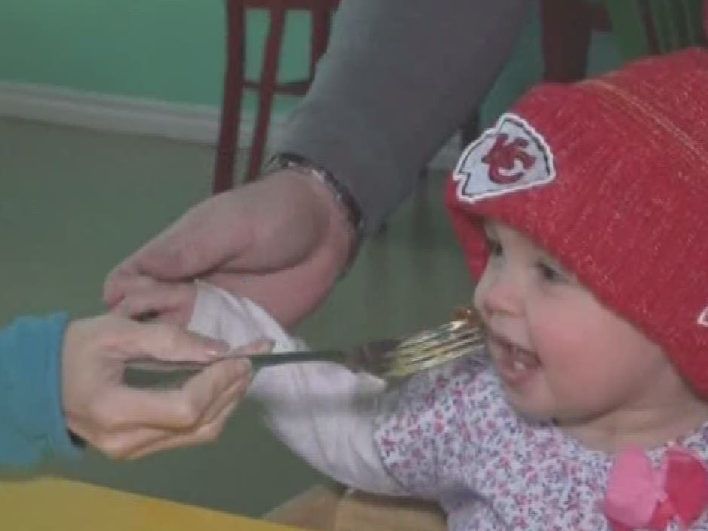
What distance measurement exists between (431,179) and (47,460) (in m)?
3.47

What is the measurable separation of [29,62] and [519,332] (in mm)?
4158

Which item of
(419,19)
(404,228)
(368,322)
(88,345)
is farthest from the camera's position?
(404,228)

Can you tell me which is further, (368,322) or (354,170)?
(368,322)

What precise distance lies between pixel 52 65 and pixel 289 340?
156 inches

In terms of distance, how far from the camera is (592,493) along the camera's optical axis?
46.2 inches

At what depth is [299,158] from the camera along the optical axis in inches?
48.6

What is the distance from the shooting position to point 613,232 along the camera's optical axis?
1100mm

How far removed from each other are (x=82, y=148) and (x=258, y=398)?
3491 millimetres

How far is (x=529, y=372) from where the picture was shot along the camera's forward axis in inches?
44.9

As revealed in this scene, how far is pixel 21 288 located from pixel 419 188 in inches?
51.8

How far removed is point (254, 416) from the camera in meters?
2.54

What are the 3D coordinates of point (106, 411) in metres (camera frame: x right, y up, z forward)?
(-0.12, -0.07, 0.82)

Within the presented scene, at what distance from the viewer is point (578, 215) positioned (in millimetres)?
1100

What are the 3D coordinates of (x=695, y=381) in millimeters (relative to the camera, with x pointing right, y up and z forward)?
(237, -81, 1131)

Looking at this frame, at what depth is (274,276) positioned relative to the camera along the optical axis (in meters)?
1.21

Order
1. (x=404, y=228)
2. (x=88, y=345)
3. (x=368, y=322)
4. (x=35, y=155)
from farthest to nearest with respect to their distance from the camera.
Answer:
(x=35, y=155) > (x=404, y=228) > (x=368, y=322) > (x=88, y=345)

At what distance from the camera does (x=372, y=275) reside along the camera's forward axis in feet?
11.1

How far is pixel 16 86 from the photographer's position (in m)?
5.11

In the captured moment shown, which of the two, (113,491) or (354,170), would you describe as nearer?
(113,491)

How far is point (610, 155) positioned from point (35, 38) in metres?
4.14

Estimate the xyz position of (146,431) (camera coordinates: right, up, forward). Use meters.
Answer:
(-0.11, -0.09, 0.84)
